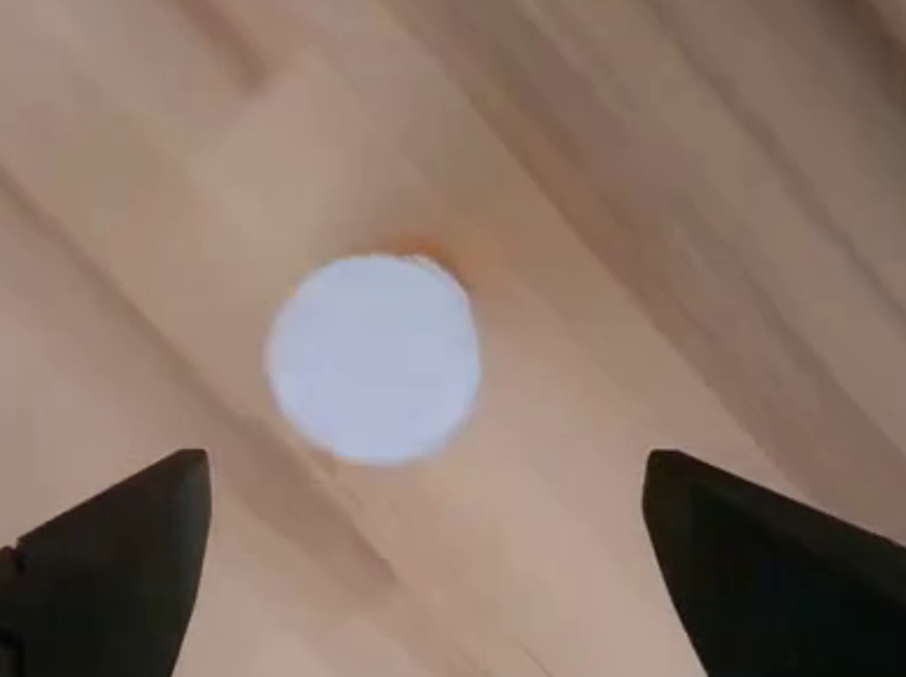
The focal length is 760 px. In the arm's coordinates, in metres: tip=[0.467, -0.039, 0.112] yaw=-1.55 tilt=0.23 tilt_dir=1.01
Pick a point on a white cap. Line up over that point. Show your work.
White cap: at (371, 361)
Where the gripper would land: (460, 389)
Offset right in the picture ≈ -0.019 m
Offset up in the picture ≈ 0.004 m
Picture right, in the arm's axes = (cos(yaw), sin(yaw)) = (cos(-1.55), sin(-1.55)) = (0.021, -1.000)
Picture up, in the arm's axes = (-sin(yaw), cos(yaw)) = (1.000, 0.021)
Move = offset right × picture right + offset up × picture up = -0.019 × (0.021, -1.000) + 0.004 × (1.000, 0.021) = (0.004, 0.019) m
New position = tip + move = (0.467, -0.039) + (0.004, 0.019) = (0.471, -0.020) m
Distance to move = √(0.004² + 0.019²) = 0.019 m
Already lined up (within 0.02 m)? 0.019 < 0.02, so yes
